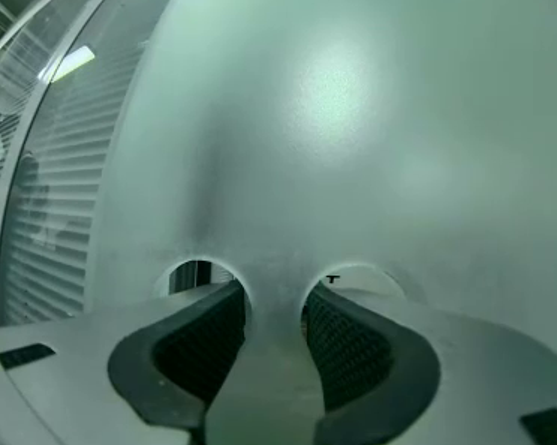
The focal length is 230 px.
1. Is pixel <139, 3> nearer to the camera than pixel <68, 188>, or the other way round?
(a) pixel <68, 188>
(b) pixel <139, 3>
a
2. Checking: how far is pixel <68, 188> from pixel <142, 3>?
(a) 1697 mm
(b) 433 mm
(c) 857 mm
b
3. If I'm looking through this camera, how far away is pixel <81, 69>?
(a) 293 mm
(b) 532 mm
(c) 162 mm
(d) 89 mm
a
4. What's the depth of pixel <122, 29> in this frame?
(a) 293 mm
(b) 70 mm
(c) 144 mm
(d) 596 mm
a
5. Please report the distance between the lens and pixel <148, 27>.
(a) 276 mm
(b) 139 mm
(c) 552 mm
a
